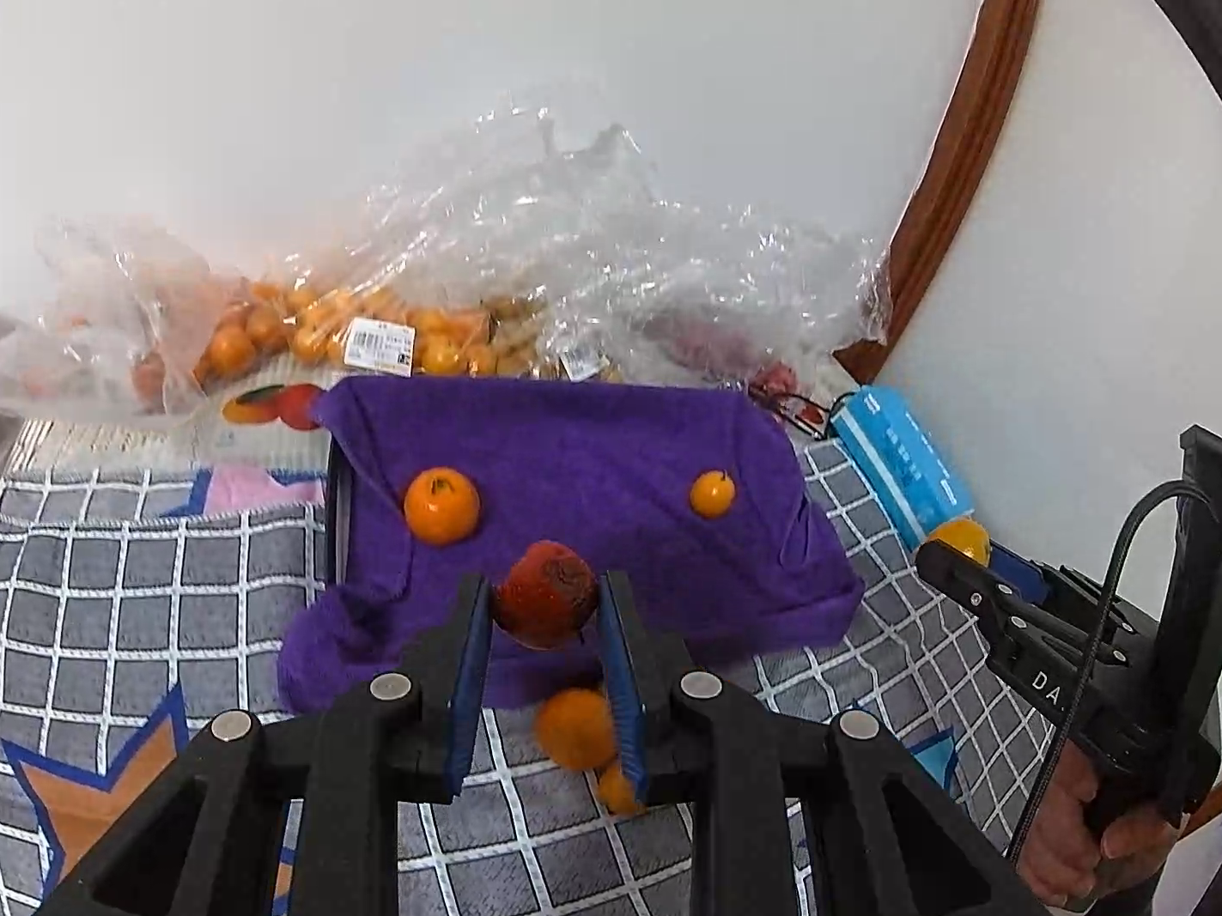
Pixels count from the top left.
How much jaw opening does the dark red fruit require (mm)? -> That'd be about 22 mm.
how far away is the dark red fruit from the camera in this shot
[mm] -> About 111 mm.
